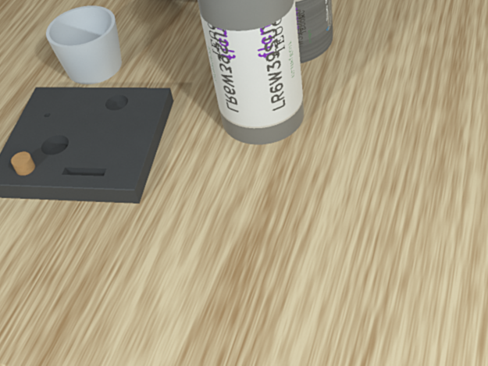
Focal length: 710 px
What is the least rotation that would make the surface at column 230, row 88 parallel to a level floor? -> 90 degrees.
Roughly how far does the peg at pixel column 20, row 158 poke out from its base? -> 1 cm.
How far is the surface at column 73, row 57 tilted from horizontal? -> 84 degrees.
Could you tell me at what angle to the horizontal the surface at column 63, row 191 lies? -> 89 degrees.
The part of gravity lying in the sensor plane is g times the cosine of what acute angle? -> 47 degrees.
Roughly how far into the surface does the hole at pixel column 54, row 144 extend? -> 1 cm.
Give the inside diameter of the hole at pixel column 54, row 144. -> 2 cm.
